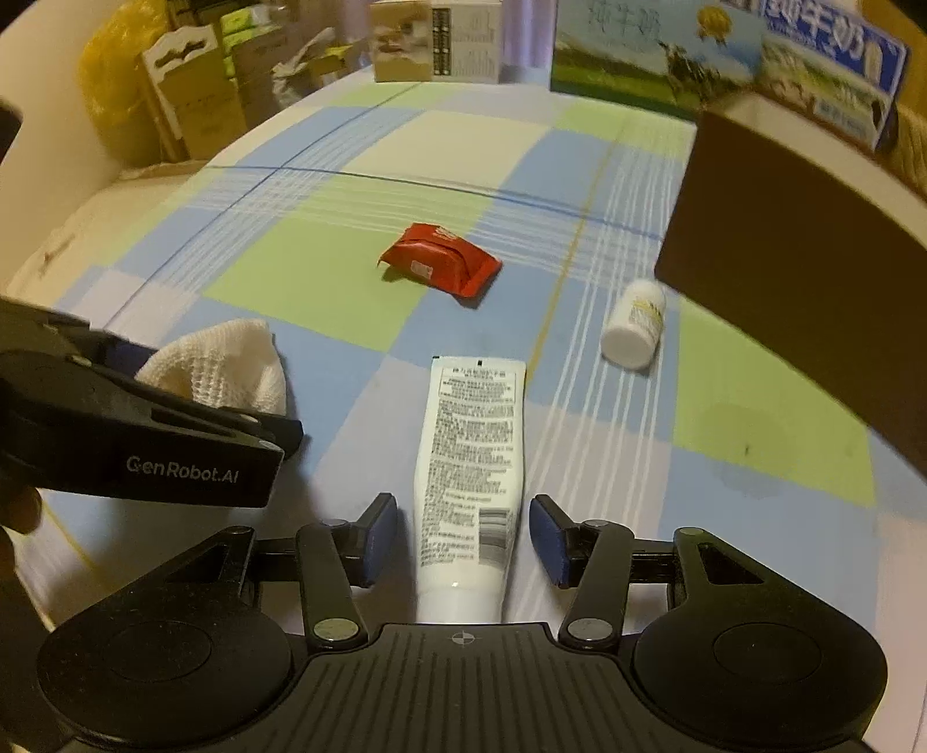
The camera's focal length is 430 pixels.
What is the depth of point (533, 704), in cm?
4.4
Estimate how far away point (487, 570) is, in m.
0.14
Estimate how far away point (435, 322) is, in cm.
22.8
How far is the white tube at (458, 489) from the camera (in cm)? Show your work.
Actual size ≈ 4.2 cm
Opposite edges: (413, 488), (523, 492)
Apparent size = sqrt((523 - 413)^2 + (492 - 488)^2) = 110 px
Depth = focal length * actual size / apparent size = 430 * 4.2 / 110 = 16.4 cm
